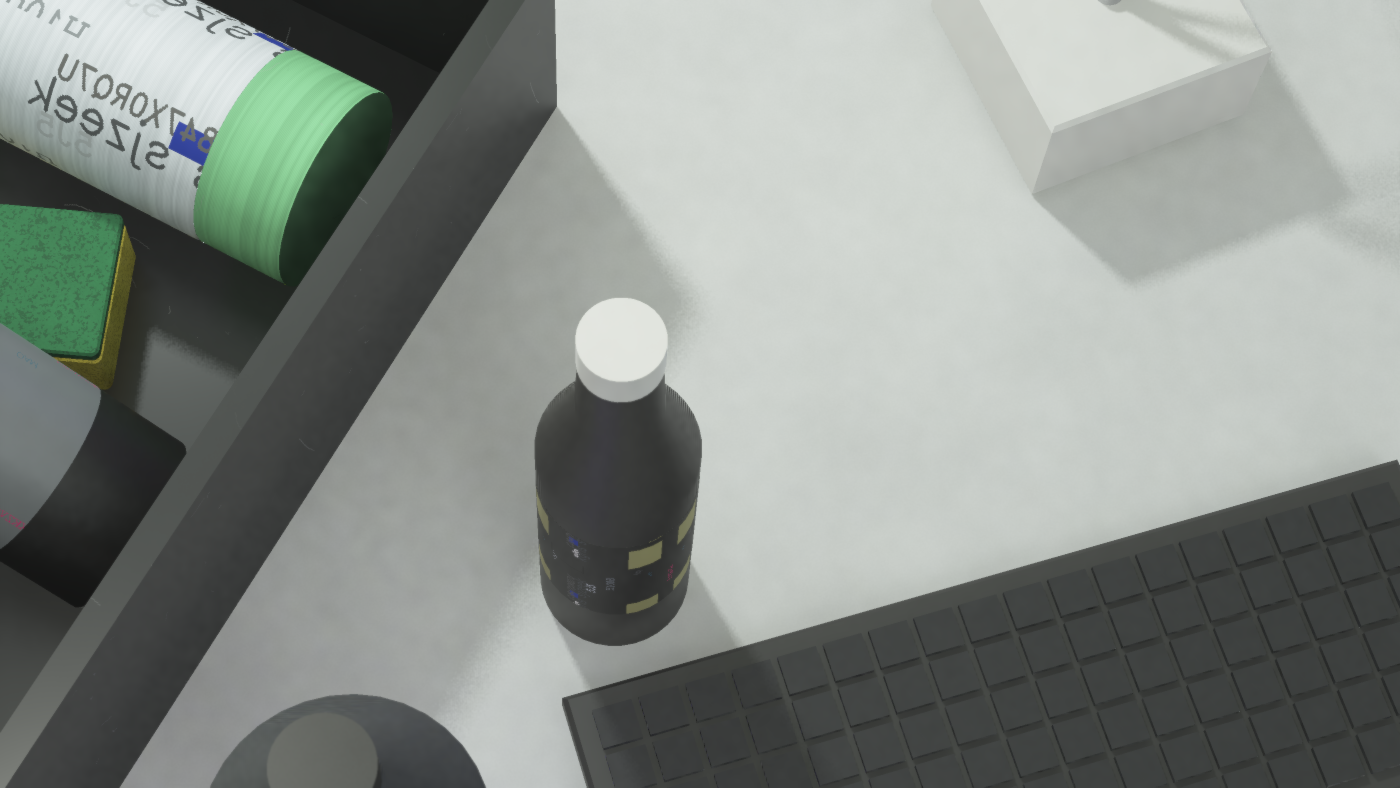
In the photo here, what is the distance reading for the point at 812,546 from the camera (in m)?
1.084

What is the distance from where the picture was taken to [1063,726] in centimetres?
104.0

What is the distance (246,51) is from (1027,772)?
0.421 metres

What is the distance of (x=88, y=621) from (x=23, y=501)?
7.5 centimetres

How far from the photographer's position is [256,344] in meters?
1.106

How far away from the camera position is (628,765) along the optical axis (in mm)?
1027

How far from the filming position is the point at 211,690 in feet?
3.445

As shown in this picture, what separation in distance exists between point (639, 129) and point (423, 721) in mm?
419

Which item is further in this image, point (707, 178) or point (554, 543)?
point (707, 178)

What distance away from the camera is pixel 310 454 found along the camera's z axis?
1061mm

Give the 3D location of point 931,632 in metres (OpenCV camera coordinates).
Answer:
(0.092, 0.094, 1.054)

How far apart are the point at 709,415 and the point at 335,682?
0.189 meters

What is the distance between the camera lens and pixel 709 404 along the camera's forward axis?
1.107m

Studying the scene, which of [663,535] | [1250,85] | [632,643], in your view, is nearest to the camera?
[663,535]

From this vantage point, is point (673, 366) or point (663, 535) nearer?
point (663, 535)

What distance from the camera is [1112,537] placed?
3.578ft

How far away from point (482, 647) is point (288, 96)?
23.2 centimetres

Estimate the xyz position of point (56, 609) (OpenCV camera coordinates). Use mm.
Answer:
(-256, 86, 1057)

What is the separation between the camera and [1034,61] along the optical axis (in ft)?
3.645

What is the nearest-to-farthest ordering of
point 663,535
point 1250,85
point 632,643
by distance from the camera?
point 663,535 → point 632,643 → point 1250,85

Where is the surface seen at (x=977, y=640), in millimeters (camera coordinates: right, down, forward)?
(110, 98, 1053)

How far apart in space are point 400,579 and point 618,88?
0.244 meters
